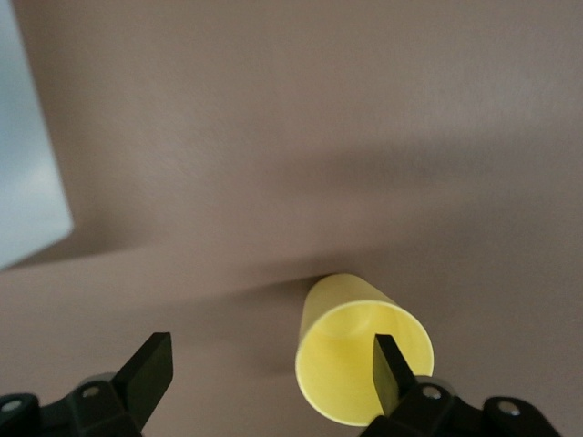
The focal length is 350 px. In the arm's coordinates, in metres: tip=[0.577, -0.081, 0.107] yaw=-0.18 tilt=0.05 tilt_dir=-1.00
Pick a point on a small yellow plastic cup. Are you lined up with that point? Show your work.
Small yellow plastic cup: pixel (342, 336)
Spot straight below the gripper: (276, 286)
Offset right in the picture ≈ 0.051 m
Offset up in the picture ≈ -0.041 m
Picture right, in the arm's axes = (cos(yaw), sin(yaw)) = (cos(-0.18), sin(-0.18)) = (0.984, -0.179)
Picture up, in the arm's axes = (-sin(yaw), cos(yaw)) = (0.179, 0.984)
Move = offset right × picture right + offset up × picture up = 0.051 × (0.984, -0.179) + (-0.041) × (0.179, 0.984) = (0.043, -0.049) m
Goal = tip + move = (0.577, -0.081) + (0.043, -0.049) = (0.620, -0.130) m
Distance to move = √(0.043² + (-0.049)²) = 0.065 m
Lined up (within 0.02 m)? 0.065 ≥ 0.02, so no
